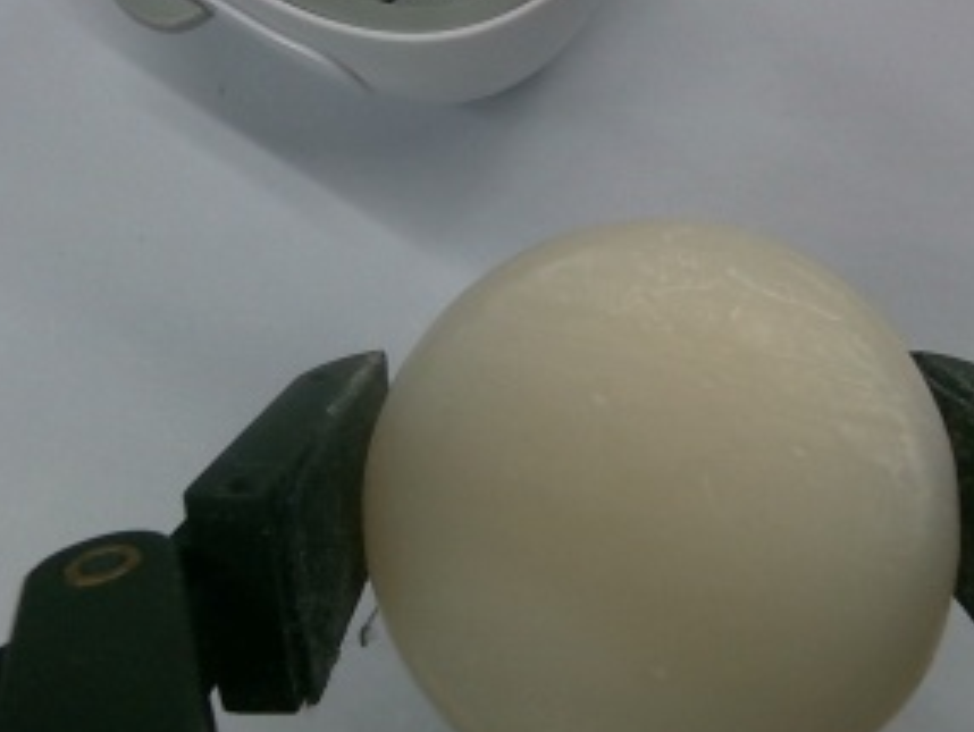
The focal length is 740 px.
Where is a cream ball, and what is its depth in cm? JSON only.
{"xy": [662, 478], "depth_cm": 7.6}
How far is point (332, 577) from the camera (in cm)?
7.6
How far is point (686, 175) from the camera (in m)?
0.168
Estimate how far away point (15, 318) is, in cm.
17.6
